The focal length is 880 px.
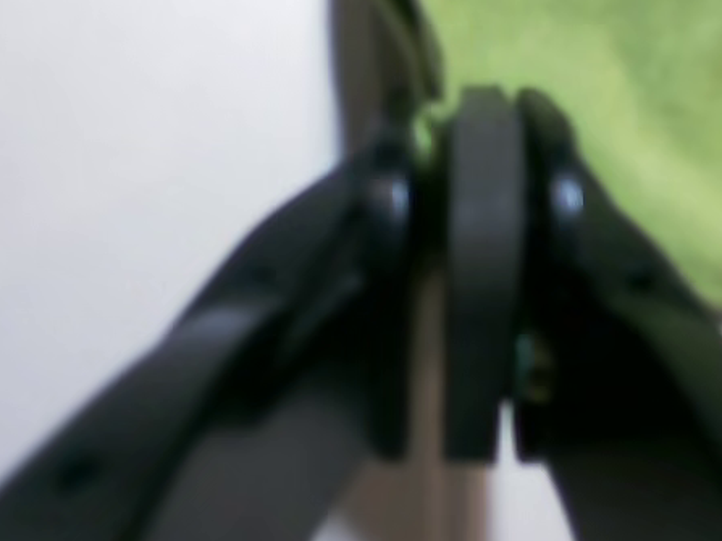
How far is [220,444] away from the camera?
71 mm

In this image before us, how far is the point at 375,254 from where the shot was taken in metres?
0.094

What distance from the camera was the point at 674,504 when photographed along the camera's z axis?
71 mm

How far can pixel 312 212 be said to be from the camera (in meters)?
0.097

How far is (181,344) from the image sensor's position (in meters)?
0.078

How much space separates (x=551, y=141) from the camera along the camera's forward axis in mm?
102

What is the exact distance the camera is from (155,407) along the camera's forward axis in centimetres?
7.1

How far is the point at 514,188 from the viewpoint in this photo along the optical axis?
0.097 metres

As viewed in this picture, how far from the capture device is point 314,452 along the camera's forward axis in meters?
0.091

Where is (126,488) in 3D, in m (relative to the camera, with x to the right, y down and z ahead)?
(-0.016, 0.015, 0.064)
